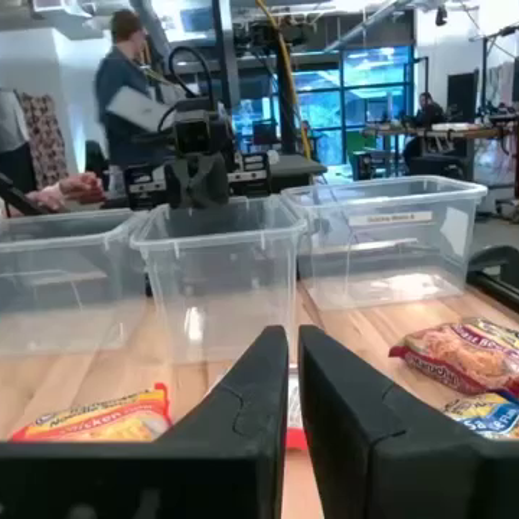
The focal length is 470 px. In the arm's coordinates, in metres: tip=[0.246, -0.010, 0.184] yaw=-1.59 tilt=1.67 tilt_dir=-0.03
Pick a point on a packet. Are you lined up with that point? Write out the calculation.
Packet: pixel (477, 355)
Where the gripper would land if it went straight down: below the image
Error right in the image: about 0.187 m
Error up in the image: about 0.288 m
Image right, in the arm's axes = (cos(yaw), sin(yaw)) = (cos(-1.59), sin(-1.59)) = (-0.019, -1.000)
Image up, in the arm's axes = (-sin(yaw), cos(yaw)) = (1.000, -0.019)
Move = error right * image right + error up * image up = 0.187 * (-0.019, -1.000) + 0.288 * (1.000, -0.019) = (0.284, -0.192) m
Target = tip + move = (0.246, -0.010) + (0.284, -0.192) = (0.530, -0.202) m
Distance to move = sqrt(0.284^2 + (-0.192)^2) = 0.343 m
Lined up (within 0.02 m)? 0.343 >= 0.02, so no
